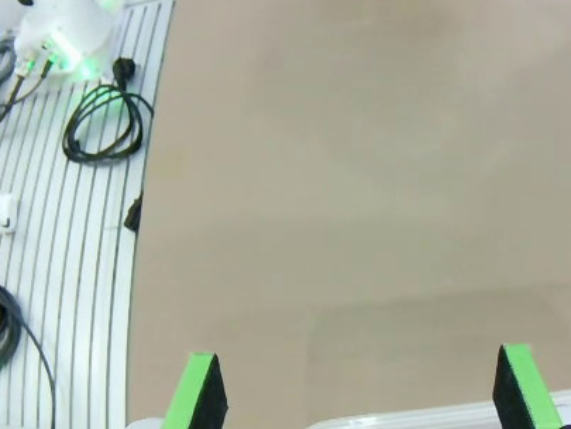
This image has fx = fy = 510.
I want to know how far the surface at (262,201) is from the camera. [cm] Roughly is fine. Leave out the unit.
54
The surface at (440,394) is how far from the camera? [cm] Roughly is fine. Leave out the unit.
42
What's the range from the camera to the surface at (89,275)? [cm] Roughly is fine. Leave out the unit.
71
